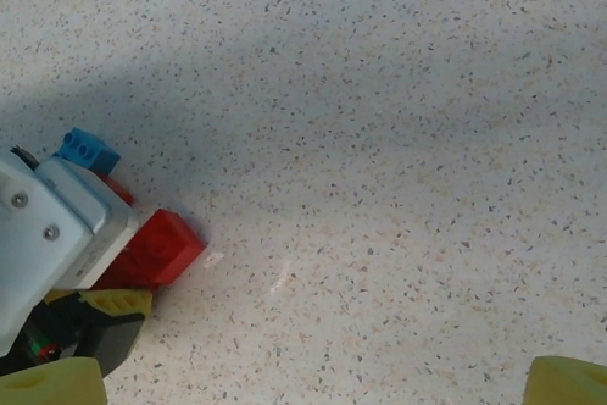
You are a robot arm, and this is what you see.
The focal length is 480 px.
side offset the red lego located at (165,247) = 8 centimetres to the left
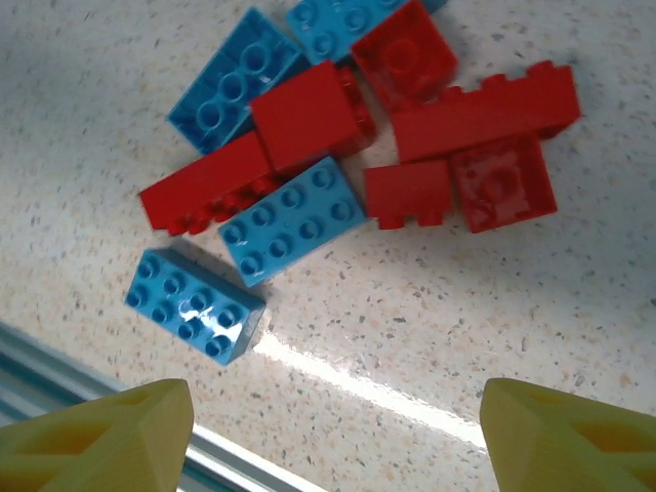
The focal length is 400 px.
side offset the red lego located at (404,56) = 3 centimetres to the right
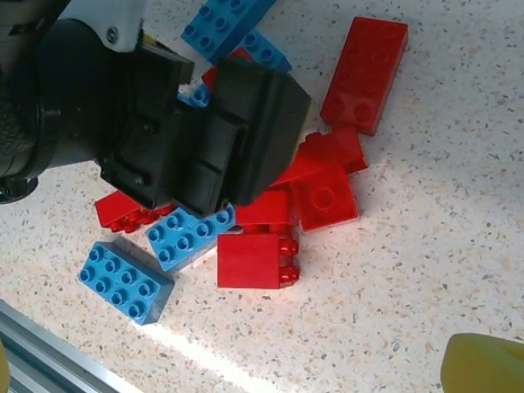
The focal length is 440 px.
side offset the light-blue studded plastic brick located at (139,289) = 5 centimetres to the left
